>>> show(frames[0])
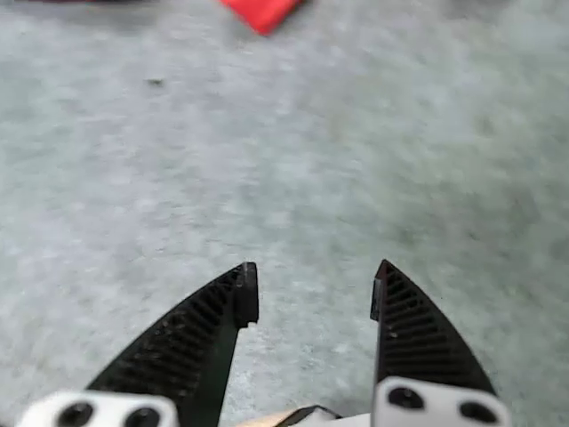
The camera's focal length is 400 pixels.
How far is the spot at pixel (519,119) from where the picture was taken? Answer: I'd estimate 19.8 centimeters.
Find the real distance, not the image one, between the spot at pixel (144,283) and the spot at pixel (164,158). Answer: ~7.2 centimeters
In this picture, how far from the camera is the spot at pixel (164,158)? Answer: About 22.7 centimeters.
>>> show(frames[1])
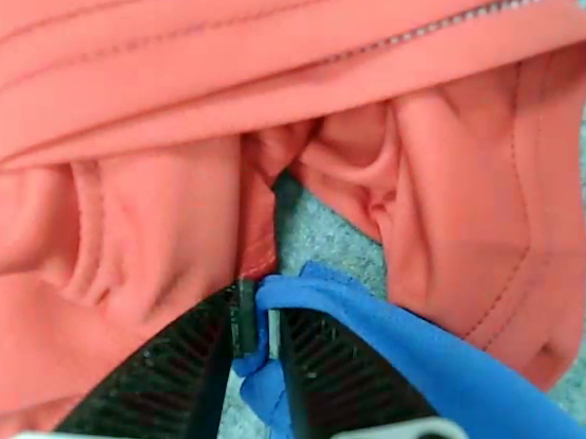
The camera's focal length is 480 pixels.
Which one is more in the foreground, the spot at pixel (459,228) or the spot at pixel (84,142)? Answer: The closer one is the spot at pixel (84,142).
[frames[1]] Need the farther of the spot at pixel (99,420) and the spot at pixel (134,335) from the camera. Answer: My answer is the spot at pixel (134,335).
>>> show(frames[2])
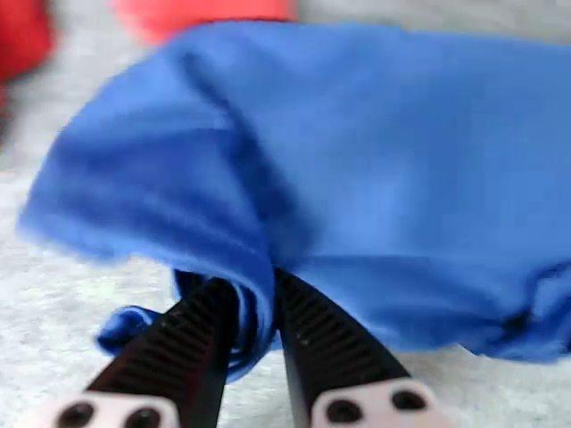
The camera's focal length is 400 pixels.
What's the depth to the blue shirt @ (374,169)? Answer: The depth is 16.0 centimeters.
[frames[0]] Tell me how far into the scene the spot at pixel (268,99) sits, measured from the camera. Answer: 21.6 centimeters or so.
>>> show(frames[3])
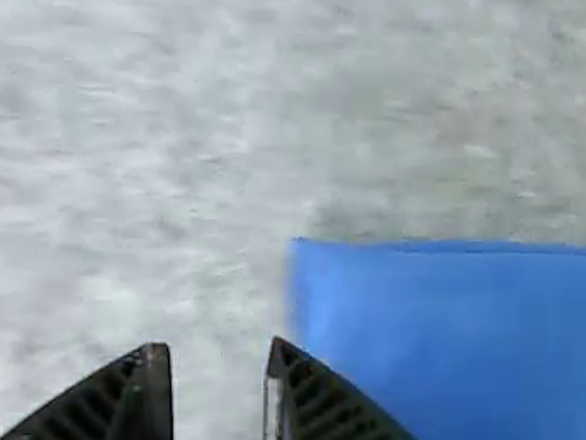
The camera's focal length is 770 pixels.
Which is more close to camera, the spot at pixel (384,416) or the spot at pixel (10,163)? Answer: Pretty sure it's the spot at pixel (384,416).
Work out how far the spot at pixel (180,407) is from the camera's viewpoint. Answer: About 19.5 centimeters from the camera.
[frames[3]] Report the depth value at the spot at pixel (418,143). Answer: Its depth is about 19.2 centimeters.
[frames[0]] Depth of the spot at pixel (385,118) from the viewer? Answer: I'd estimate 20.8 centimeters.
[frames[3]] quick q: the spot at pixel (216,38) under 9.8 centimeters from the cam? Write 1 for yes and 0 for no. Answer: 0
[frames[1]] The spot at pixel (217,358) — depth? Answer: Approximately 10.1 centimeters.
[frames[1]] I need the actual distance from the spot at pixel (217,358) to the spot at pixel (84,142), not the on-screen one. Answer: The distance is about 5.0 centimeters.
